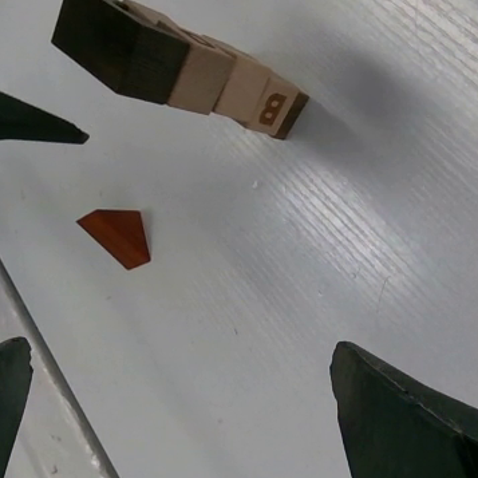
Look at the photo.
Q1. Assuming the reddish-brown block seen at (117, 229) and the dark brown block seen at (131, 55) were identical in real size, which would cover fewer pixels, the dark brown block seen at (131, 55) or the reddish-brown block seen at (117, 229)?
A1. the reddish-brown block

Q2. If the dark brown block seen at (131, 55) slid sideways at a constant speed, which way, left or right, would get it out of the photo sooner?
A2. left

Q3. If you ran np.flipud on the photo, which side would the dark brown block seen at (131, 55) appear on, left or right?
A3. left

